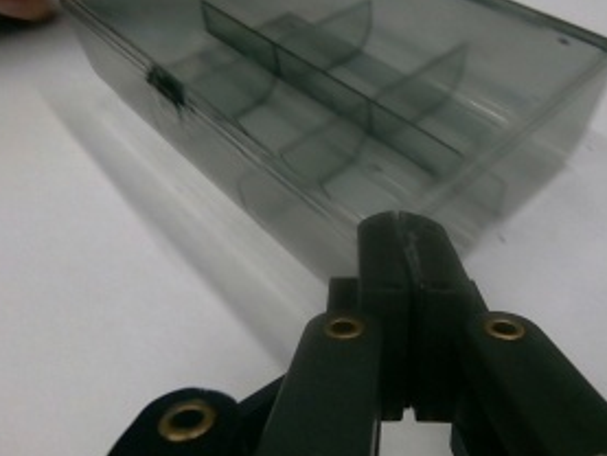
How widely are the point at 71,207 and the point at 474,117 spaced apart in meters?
0.170

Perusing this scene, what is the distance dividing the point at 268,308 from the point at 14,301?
84 millimetres

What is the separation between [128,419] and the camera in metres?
0.136

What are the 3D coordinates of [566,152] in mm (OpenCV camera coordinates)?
(107, -31, 184)

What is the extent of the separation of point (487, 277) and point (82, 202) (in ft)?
0.502

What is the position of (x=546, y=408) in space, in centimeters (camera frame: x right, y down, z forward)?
(2.9, 2.1, 5.2)

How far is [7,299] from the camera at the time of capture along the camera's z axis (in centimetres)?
16.7

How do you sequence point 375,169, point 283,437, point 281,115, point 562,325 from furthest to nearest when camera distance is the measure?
1. point 281,115
2. point 375,169
3. point 562,325
4. point 283,437

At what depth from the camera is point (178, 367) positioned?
144 millimetres

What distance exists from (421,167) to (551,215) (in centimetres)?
5.3

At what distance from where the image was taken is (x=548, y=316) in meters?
0.141

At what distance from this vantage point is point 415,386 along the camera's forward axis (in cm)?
7.7

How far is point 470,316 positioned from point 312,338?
1.00 inches

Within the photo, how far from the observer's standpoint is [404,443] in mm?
120

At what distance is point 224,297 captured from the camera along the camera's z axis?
15.8cm

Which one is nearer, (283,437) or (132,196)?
(283,437)

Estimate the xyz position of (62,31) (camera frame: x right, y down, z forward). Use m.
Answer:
(-0.133, -0.109, 0.284)

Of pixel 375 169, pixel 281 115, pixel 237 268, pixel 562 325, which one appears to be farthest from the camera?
pixel 281 115

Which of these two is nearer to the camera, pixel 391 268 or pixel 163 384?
pixel 391 268

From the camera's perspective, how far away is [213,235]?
6.89 inches

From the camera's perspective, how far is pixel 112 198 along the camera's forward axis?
0.193 meters

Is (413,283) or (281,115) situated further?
(281,115)
